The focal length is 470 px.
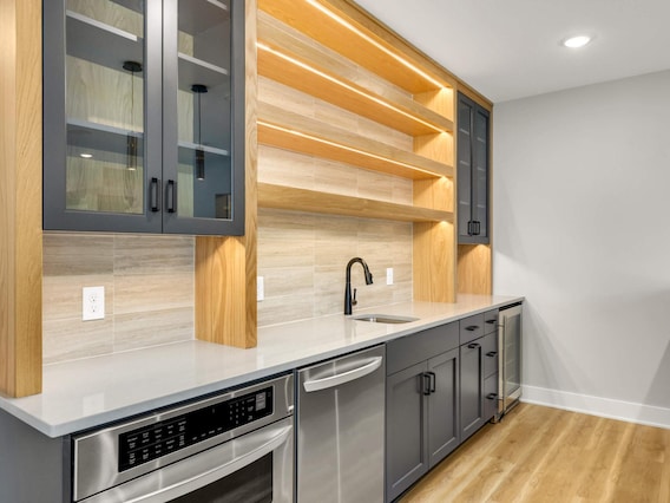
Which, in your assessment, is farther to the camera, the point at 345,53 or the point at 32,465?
the point at 345,53

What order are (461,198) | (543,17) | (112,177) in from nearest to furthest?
(112,177) → (543,17) → (461,198)

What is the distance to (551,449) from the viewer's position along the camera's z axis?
305 centimetres

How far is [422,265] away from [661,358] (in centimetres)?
185

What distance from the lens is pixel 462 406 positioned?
2947 mm

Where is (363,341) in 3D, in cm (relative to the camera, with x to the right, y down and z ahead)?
(13, 40, 208)

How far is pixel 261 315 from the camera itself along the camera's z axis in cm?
245

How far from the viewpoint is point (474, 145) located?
389 centimetres

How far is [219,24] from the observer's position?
1843 millimetres

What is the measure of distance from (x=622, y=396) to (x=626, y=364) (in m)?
0.25

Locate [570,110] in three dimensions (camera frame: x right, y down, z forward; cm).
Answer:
(190, -114, 380)

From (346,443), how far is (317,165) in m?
1.55

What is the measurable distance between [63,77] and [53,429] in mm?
960

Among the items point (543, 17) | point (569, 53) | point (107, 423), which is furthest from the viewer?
point (569, 53)

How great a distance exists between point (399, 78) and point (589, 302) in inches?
89.7

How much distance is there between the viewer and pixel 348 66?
2490mm

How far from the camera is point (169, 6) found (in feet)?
5.36

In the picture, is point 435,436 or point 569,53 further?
point 569,53

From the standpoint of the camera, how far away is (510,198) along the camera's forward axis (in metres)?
4.10

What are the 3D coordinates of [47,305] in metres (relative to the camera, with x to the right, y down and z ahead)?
(-1.00, 0.19, 1.67)

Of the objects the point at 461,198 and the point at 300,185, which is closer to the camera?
the point at 300,185

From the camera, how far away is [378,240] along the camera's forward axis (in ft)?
10.8

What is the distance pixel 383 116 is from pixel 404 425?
1.91 meters
